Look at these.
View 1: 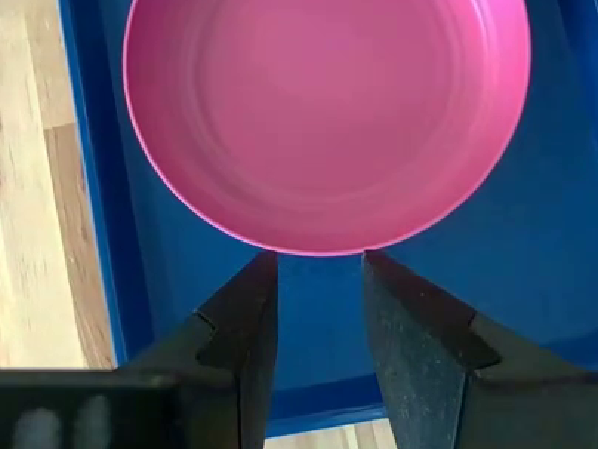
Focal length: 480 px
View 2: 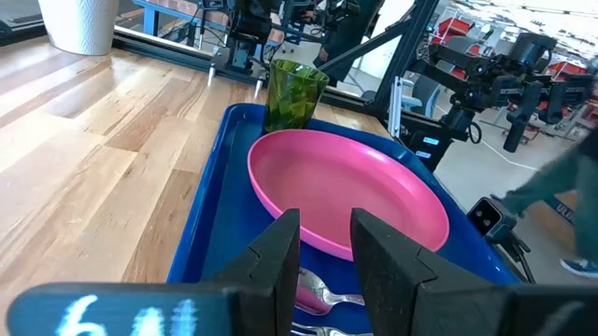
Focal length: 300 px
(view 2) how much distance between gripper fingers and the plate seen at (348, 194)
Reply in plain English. Roughly 30.8 cm.
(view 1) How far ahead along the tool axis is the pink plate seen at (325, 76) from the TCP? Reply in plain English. I'd say 24.6 cm.
